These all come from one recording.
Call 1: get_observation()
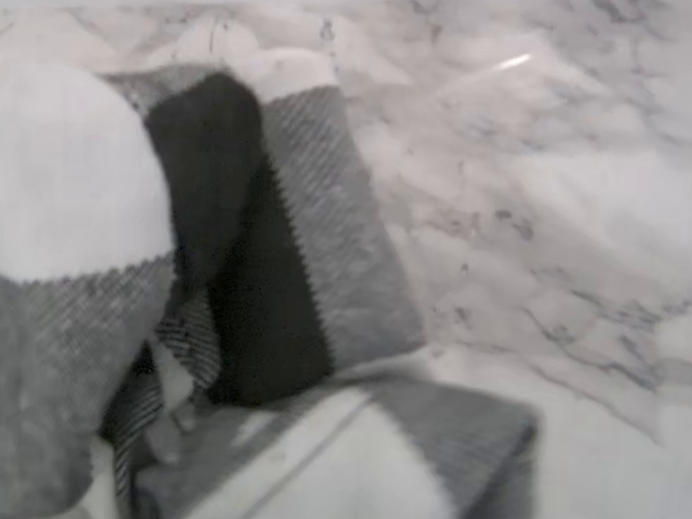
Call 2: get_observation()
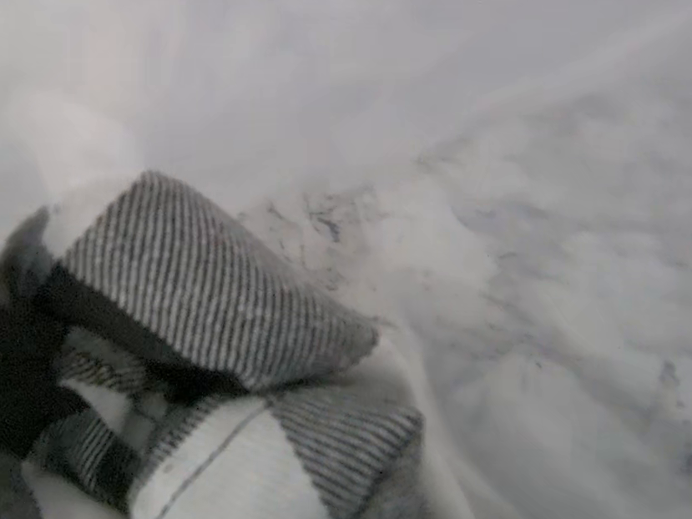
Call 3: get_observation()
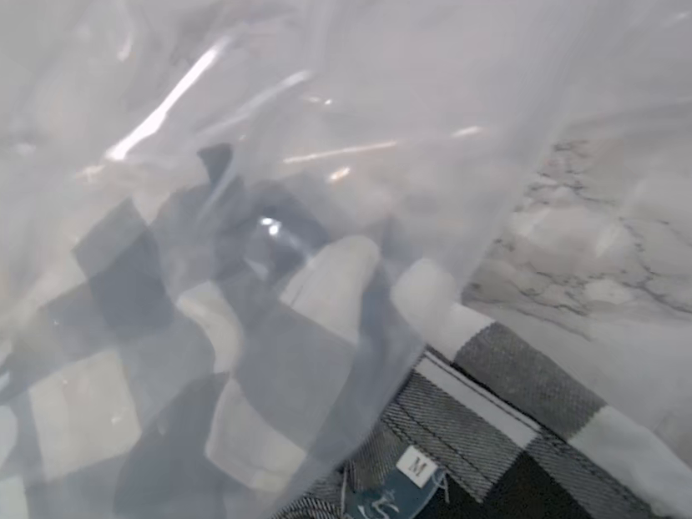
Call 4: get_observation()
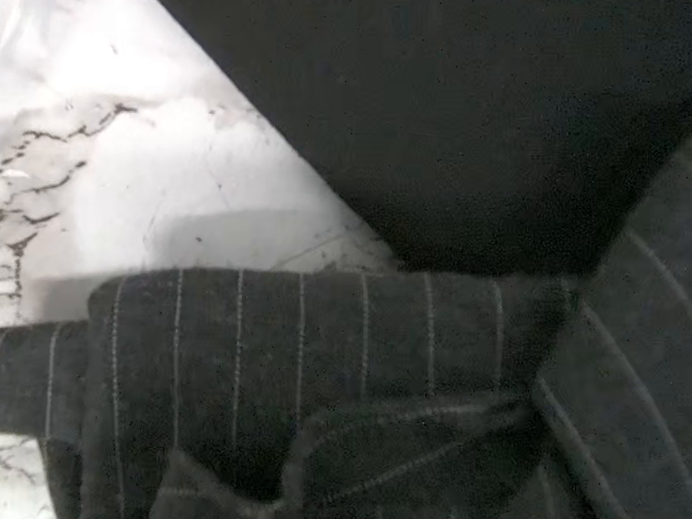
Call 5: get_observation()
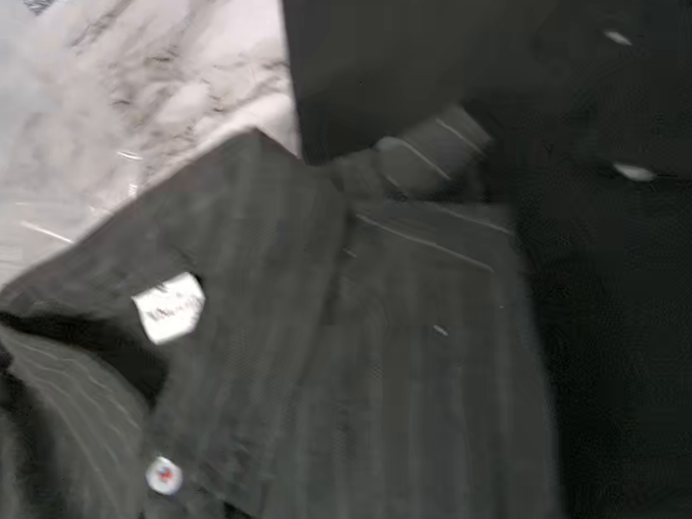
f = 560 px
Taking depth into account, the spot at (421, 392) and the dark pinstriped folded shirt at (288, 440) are 4.3 cm apart.
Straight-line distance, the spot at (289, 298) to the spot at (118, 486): 9.2 cm.
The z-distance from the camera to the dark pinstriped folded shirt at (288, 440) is 17.7 cm.
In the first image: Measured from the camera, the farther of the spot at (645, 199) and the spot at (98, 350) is the spot at (645, 199).
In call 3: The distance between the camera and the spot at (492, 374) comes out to 18.3 cm.
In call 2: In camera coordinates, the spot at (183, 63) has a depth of 22.6 cm.
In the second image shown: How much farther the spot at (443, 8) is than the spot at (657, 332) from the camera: 4.3 cm.
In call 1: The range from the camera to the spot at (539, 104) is 13.8 cm.
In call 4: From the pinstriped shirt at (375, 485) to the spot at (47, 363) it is 6.5 cm.
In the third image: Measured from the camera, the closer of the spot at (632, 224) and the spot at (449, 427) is the spot at (449, 427).
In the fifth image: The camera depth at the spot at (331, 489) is 16.8 cm.
